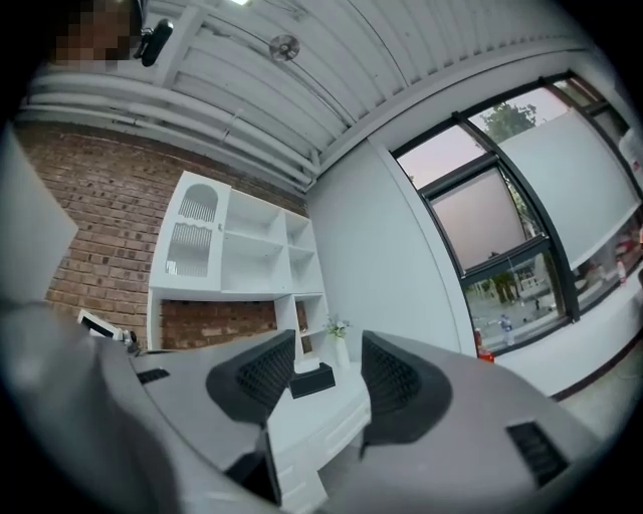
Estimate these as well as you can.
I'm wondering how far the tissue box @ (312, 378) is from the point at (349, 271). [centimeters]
91.6 centimetres
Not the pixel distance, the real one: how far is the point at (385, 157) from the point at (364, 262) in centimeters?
103.9 centimetres
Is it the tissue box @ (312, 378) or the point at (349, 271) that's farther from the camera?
The point at (349, 271)
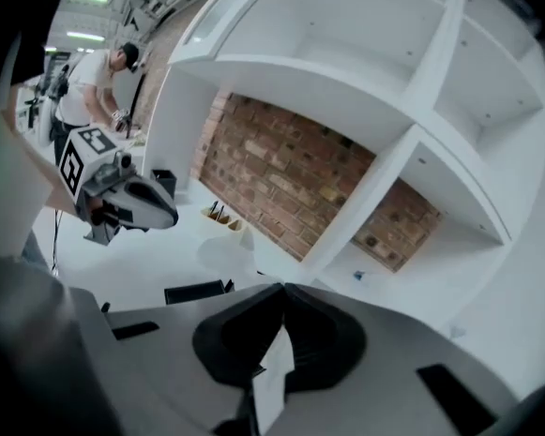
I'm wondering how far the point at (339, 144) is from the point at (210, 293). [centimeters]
53.8 centimetres
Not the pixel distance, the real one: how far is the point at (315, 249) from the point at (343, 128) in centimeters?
31.5 centimetres
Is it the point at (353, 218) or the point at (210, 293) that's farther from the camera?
The point at (210, 293)
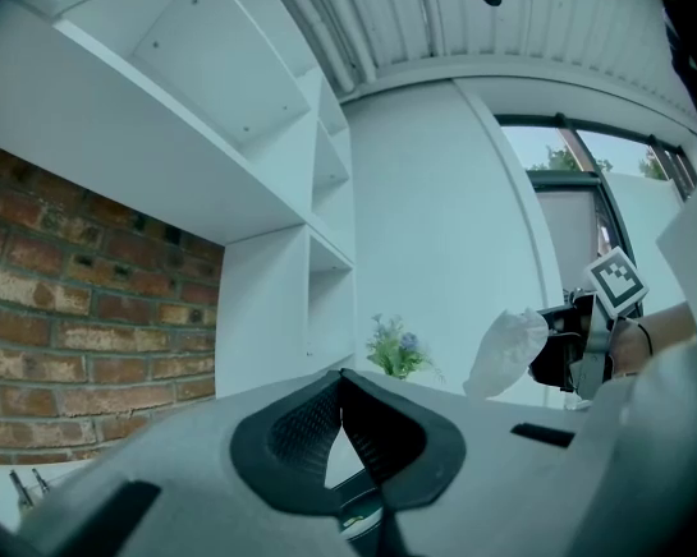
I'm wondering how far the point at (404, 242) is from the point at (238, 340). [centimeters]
76.7 centimetres
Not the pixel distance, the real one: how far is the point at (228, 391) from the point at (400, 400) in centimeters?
39.6 centimetres
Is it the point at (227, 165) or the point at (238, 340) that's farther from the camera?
The point at (238, 340)
